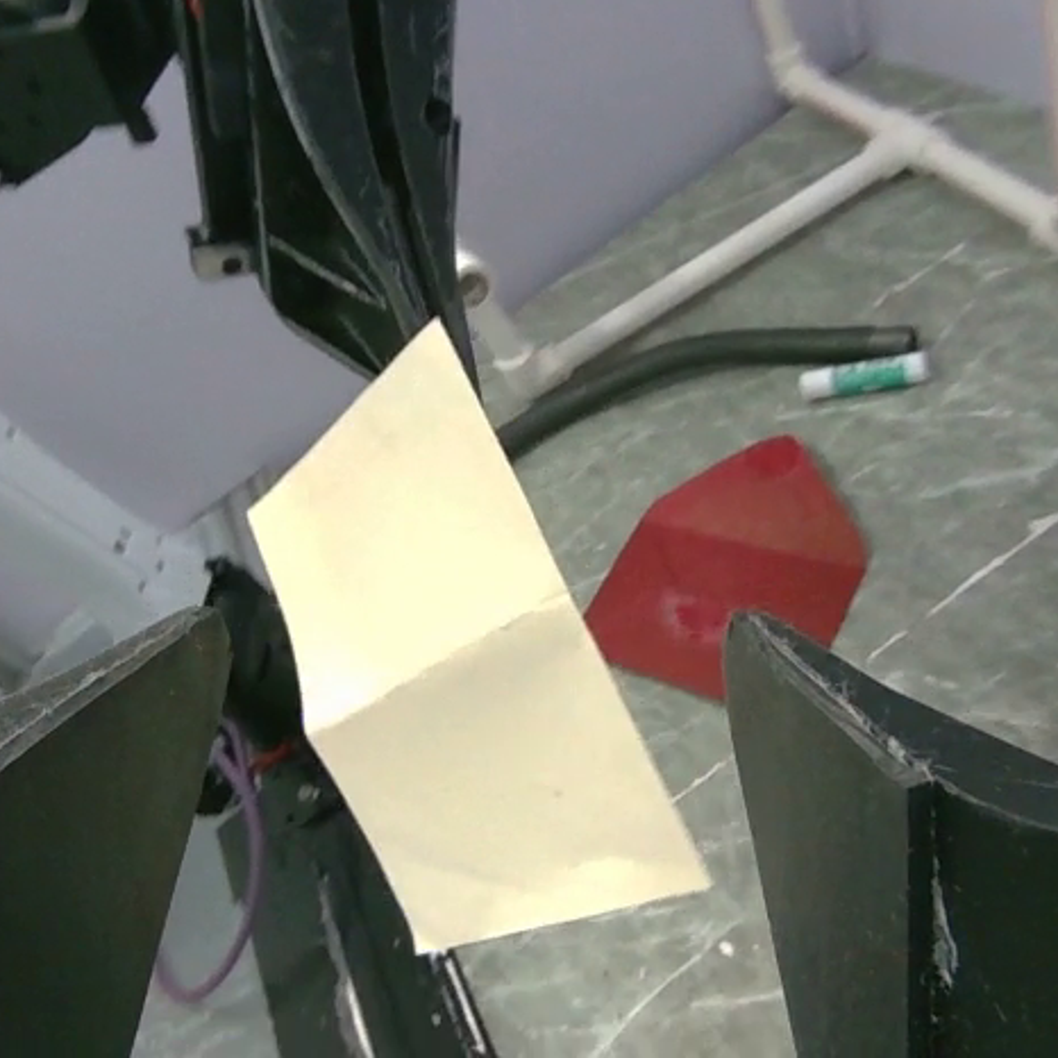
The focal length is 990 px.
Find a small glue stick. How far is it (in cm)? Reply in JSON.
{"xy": [861, 375], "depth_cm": 67.1}
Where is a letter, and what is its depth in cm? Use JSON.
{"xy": [441, 536], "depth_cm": 23.6}
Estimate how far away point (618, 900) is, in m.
0.220
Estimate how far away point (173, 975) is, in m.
0.639
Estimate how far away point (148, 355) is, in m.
0.845
